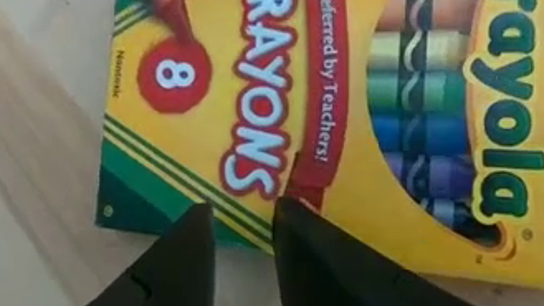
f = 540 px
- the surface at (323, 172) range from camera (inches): 4
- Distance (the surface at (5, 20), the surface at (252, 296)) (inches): 4
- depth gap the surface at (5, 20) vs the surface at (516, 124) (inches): 2
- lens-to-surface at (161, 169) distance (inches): 4
